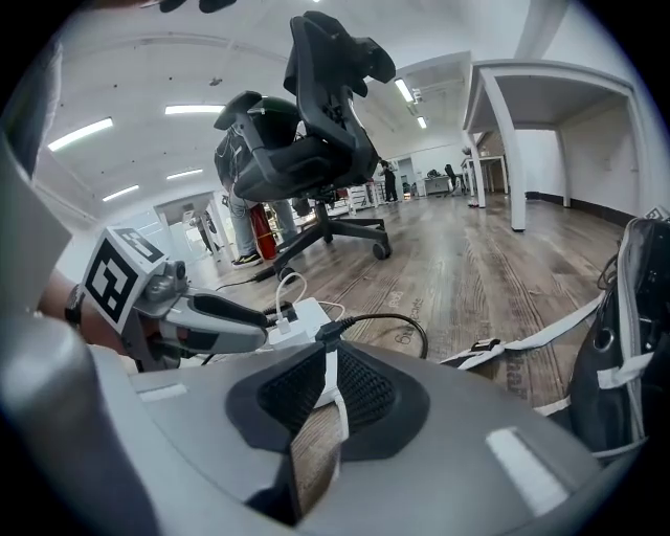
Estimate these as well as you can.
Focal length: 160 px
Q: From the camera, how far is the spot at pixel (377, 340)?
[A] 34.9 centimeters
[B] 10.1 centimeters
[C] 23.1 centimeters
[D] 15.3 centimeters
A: C
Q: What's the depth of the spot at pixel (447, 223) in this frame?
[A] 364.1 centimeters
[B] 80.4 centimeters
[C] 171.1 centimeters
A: B
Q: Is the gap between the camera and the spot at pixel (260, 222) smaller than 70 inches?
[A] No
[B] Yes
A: B
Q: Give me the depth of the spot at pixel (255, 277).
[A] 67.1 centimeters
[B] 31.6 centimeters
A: A
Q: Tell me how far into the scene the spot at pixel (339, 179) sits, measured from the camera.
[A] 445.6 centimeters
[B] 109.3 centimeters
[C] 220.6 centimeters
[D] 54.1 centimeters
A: D
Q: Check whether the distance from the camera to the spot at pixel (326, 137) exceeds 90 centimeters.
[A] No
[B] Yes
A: A
